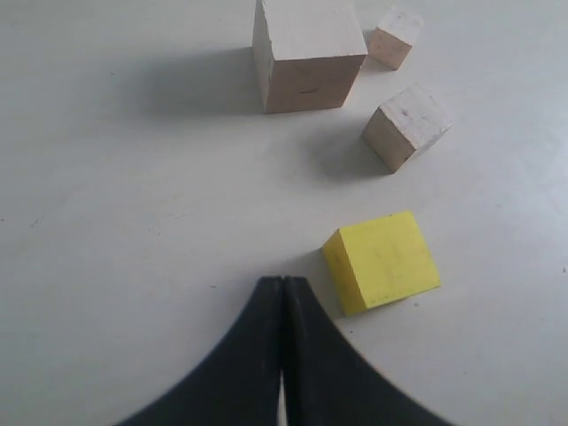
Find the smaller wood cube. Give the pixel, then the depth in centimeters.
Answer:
(406, 124), 36.6 centimeters

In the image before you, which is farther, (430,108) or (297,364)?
(430,108)

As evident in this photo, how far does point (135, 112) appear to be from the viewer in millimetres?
400

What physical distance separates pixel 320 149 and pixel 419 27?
0.16m

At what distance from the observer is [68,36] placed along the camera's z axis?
0.42 metres

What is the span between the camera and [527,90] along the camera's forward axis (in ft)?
1.53

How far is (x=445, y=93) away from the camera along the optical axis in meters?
0.45

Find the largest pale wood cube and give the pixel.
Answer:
[306,54]

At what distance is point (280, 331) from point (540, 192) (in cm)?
41.3

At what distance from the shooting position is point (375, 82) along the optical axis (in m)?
0.45

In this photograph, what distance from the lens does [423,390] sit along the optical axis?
1.121 ft

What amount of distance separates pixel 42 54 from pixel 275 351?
42.4 cm

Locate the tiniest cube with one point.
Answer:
(395, 35)

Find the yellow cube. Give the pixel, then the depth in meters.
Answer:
(382, 261), 0.305 meters

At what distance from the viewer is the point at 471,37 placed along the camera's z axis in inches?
19.10

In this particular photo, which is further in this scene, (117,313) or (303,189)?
(303,189)

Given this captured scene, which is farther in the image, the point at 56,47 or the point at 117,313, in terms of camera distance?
the point at 56,47

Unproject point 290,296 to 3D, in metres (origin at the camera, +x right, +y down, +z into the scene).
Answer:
(0.002, 0.024, 0.102)

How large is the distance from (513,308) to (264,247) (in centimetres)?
21.9

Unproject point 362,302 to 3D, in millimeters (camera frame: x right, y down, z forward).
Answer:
(55, 74, 298)

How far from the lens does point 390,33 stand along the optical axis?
0.42 meters
